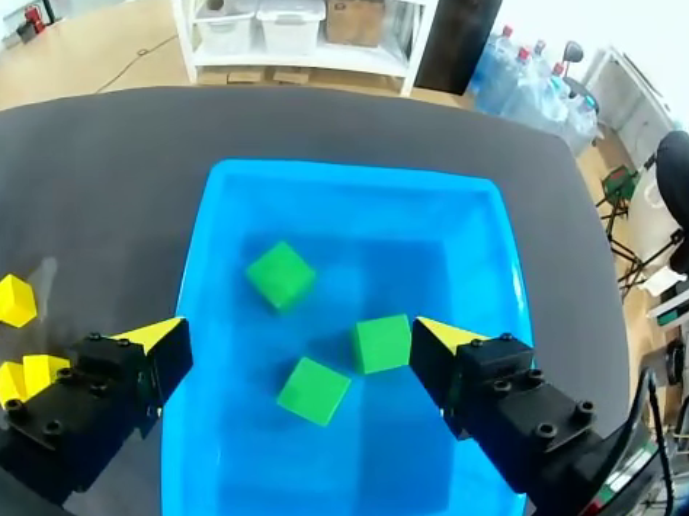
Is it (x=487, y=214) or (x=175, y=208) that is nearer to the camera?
(x=487, y=214)

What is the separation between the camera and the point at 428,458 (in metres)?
0.167

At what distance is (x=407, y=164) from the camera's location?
259 mm

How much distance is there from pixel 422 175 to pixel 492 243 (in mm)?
57

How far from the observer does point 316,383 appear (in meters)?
0.149

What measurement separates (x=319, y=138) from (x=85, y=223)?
226 millimetres

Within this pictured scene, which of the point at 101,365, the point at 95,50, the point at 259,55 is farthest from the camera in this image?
the point at 95,50

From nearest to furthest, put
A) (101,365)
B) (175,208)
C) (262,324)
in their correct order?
(101,365) < (262,324) < (175,208)

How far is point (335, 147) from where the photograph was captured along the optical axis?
25.6cm

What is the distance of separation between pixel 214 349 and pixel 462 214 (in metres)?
0.169

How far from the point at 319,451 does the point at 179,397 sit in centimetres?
9.8

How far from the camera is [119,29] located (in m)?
1.434

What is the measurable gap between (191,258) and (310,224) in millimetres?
85

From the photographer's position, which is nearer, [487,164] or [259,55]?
[487,164]

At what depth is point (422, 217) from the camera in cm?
18.9

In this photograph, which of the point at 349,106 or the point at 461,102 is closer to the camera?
the point at 349,106

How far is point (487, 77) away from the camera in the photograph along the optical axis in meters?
1.215

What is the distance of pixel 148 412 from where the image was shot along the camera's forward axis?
0.224 feet

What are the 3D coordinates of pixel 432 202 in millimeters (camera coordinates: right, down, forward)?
(52, -31, 174)

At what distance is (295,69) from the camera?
1258 mm

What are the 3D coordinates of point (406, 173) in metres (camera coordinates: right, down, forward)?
(0.034, -0.045, 0.162)

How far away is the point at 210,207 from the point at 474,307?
162 millimetres

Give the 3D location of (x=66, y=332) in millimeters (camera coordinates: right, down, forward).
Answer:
(-208, 68, 159)
